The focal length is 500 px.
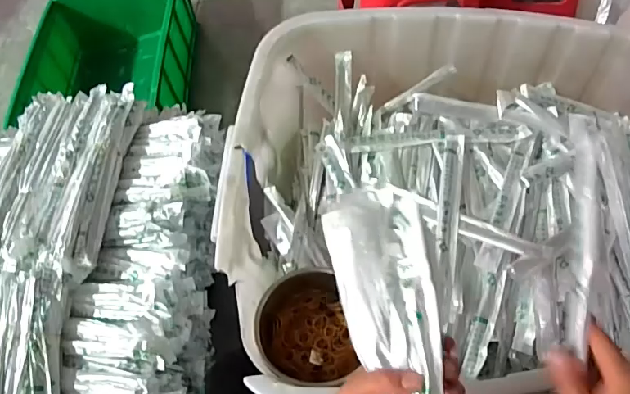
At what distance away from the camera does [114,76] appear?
4.218 feet

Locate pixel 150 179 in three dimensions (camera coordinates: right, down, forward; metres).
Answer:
(-0.230, -0.025, 0.673)

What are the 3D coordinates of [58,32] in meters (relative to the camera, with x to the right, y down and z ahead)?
(-0.723, -0.447, 1.206)

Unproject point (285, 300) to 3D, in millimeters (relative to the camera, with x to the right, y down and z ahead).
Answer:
(-37, 122, 593)

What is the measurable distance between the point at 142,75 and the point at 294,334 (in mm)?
914

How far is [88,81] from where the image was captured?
4.301ft

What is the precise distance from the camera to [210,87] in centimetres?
121.4

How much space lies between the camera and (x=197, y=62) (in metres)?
1.245

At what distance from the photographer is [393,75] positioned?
77.7 centimetres

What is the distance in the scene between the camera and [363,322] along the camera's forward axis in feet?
1.144

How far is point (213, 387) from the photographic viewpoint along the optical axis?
1.587 feet

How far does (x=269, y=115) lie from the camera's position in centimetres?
68.4

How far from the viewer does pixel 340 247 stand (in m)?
0.367

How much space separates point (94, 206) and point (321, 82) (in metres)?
0.366

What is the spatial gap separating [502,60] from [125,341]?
670 mm
